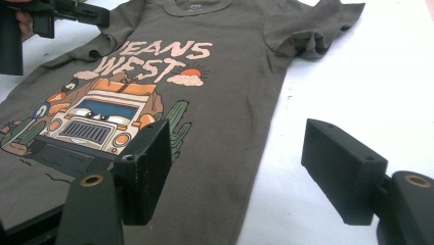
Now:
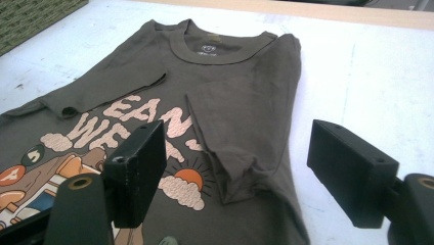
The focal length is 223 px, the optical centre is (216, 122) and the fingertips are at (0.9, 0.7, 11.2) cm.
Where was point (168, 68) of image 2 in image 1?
[165, 23]
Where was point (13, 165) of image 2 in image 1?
[56, 93]
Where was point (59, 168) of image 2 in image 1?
[93, 87]
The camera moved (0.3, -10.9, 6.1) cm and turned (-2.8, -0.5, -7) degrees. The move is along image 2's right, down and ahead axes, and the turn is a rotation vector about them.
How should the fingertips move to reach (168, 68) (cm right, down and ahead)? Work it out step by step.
Match in image 1: (165, 23)
Lens distortion: small
With the camera's turn undone = (165, 23) rotated by (2.8, 0.5, 7) degrees = (179, 4)
Disparity in y = 4 - 68 = -64 px
Pixels from centre = 4 - 122 = -118 px
Depth = (focal length * move down - pixels from centre * move ahead) / disparity = (223 * (-10.9) - (-118) * 6.1) / (-64) = (-2430.7 - (-719.8)) / (-64) = -1710.9 / (-64) = 26.7 cm
Right of the camera = (x - centre x) * depth / focal length = (168 - 216) * 26.7 / 223 = -5.7 cm
Down from the camera = (y - centre y) * depth / focal length = (68 - 122) * 26.7 / 223 = -6.5 cm
Offset = (right, down, depth) - fingertips = (-5.7, -6.5, 26.7) - (0.9, 0.7, 11.2) = (-6.6, -7.2, 15.5) cm
Is that point where the fingertips would close? no
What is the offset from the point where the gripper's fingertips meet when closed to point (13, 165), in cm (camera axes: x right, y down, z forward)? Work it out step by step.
Match in image 1: (56, 93)
Lens distortion: small
With the camera's turn undone = (56, 93) rotated by (2.8, 0.5, 7) degrees = (63, 63)
Disparity in y = 63 - 165 = -102 px
Pixels from centre = 63 - 122 = -59 px
Depth = (focal length * move down - pixels from centre * move ahead) / disparity = (223 * (-10.9) - (-59) * 6.1) / (-102) = (-2430.7 - (-359.9)) / (-102) = -2070.8 / (-102) = 20.3 cm
Right of the camera = (x - centre x) * depth / focal length = (13 - 216) * 20.3 / 223 = -18.5 cm
Down from the camera = (y - centre y) * depth / focal length = (165 - 122) * 20.3 / 223 = 3.9 cm
Offset = (right, down, depth) - fingertips = (-18.5, 3.9, 20.3) - (0.9, 0.7, 11.2) = (-19.4, 3.2, 9.1) cm
Is that point where the fingertips would close? no
